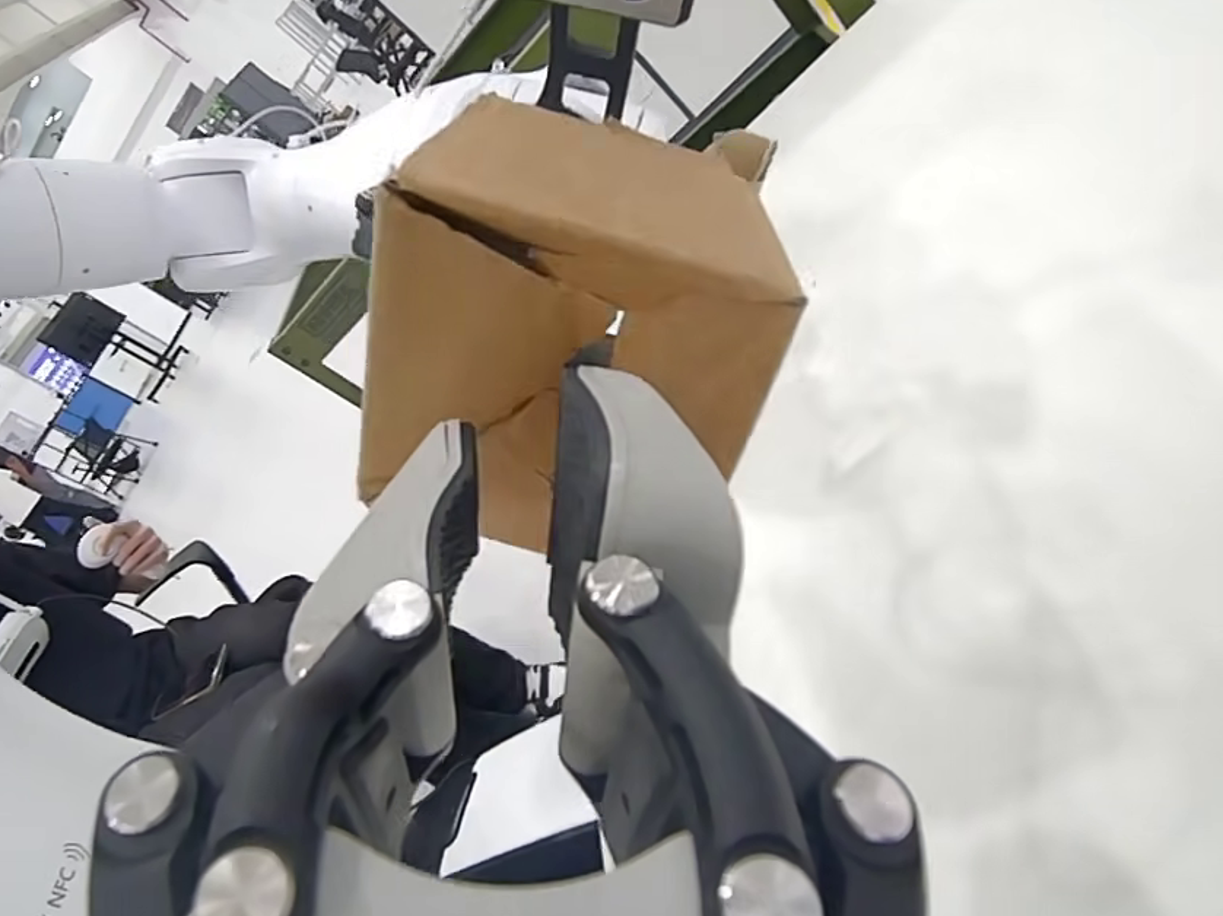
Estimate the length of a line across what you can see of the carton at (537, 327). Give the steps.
Real span: about 8.1 cm
Edge pixels: (369, 303), (781, 362)
Apparent span = sqrt((781 - 369)^2 + (362 - 303)^2) = 416 px
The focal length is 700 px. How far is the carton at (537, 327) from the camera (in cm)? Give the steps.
Depth = focal length * real span / apparent span = 700 * 8.1 / 416 = 13.6 cm
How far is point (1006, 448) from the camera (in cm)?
31.1
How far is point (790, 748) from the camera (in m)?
0.077
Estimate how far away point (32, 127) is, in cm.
509.9
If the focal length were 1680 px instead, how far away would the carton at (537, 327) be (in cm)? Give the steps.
Depth = focal length * real span / apparent span = 1680 * 8.1 / 416 = 32.7 cm
